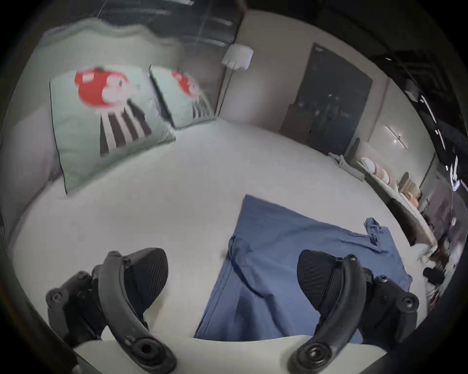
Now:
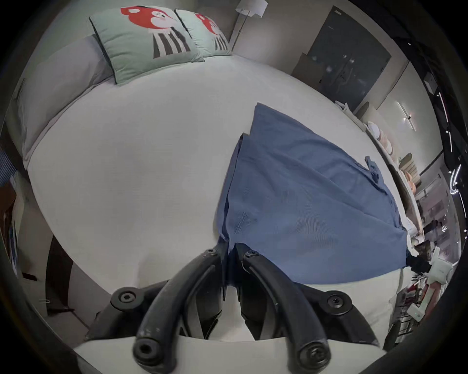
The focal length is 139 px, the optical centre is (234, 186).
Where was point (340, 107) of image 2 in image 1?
[334, 161]
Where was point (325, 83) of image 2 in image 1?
[314, 130]
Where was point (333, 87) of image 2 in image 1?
[322, 132]
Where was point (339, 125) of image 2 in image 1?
[338, 202]
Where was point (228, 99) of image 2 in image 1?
[173, 247]
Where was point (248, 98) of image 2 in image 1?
[204, 234]
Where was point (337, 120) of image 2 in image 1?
[334, 193]
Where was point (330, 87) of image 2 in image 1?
[319, 132]
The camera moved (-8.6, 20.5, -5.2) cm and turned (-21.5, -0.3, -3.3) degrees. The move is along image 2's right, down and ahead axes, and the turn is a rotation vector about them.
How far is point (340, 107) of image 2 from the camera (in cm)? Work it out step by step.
Same point in image 1: (334, 161)
Lens distortion: too large to triangulate
Depth by eye ~ 84.2 cm
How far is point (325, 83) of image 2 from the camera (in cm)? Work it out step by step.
Same point in image 1: (314, 130)
Lens distortion: too large to triangulate
Depth by eye ~ 177.4 cm
